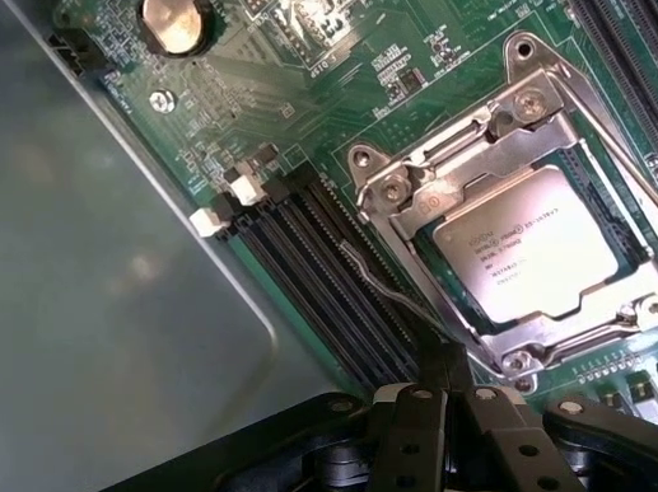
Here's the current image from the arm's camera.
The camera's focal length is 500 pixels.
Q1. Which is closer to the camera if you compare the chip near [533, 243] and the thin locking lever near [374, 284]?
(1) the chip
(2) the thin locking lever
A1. 1

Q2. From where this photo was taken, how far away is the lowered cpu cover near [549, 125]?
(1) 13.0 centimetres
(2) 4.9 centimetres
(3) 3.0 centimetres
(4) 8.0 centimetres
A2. 1

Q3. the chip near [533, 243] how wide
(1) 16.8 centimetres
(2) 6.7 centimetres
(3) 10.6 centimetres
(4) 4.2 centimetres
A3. 4

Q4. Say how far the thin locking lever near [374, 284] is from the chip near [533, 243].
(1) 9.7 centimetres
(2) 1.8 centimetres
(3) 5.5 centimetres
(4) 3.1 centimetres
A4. 3

